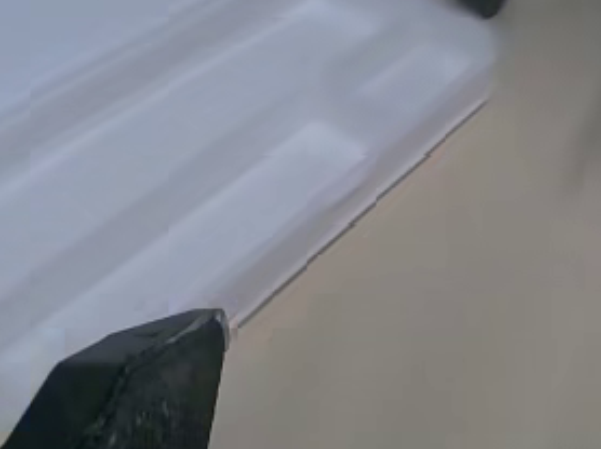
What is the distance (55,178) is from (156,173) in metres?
0.028

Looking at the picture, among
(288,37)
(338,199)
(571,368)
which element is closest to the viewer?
(571,368)

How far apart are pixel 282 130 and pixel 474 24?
0.095 meters

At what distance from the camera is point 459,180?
0.258 m

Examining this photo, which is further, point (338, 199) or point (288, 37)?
point (288, 37)

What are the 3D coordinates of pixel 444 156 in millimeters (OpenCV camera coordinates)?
(45, -21, 265)

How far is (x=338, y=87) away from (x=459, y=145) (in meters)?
0.047

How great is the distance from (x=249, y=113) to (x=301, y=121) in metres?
0.017

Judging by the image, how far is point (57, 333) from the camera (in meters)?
0.219

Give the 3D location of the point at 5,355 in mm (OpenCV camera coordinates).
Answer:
(-69, 31, 214)

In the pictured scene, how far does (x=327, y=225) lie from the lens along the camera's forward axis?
0.243m

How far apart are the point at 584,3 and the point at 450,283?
166 mm

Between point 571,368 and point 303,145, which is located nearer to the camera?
point 571,368

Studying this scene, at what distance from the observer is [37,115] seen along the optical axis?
278mm

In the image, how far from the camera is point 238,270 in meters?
0.224

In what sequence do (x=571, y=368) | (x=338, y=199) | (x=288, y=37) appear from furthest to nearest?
(x=288, y=37), (x=338, y=199), (x=571, y=368)

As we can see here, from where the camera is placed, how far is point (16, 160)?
0.862 feet

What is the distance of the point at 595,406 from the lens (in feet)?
0.630

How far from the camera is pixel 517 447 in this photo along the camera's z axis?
186 millimetres

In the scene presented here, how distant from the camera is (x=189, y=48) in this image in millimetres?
305

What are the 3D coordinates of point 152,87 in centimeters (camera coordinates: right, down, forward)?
(-4.6, -4.4, 28.9)

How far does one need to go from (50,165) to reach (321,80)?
0.089 metres
